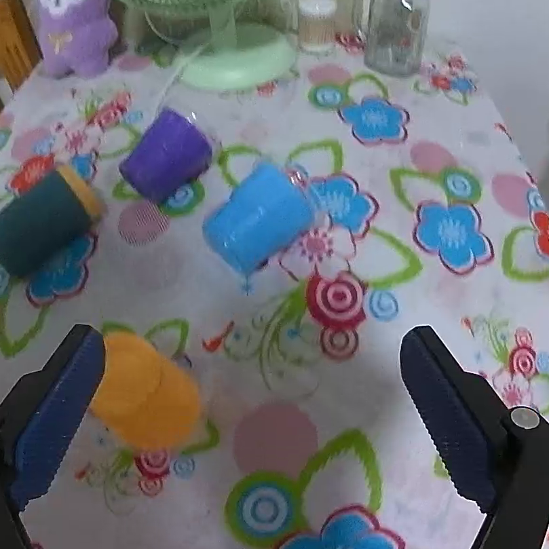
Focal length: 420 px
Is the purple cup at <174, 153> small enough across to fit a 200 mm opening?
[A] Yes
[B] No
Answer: A
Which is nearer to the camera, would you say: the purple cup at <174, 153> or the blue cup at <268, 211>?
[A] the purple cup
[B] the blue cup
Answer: B
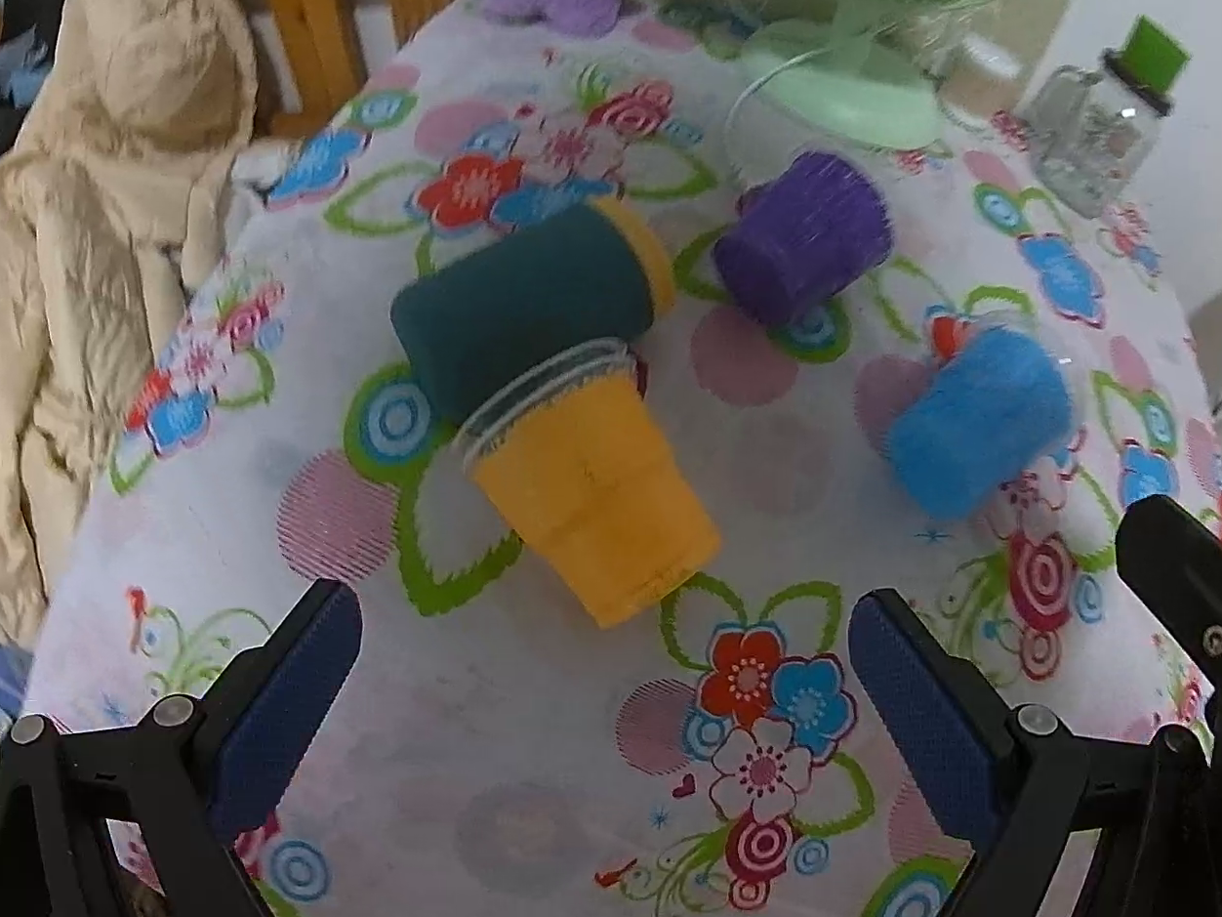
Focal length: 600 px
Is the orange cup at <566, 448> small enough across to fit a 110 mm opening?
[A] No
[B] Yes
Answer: B
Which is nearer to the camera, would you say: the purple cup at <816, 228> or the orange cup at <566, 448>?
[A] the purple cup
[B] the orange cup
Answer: B
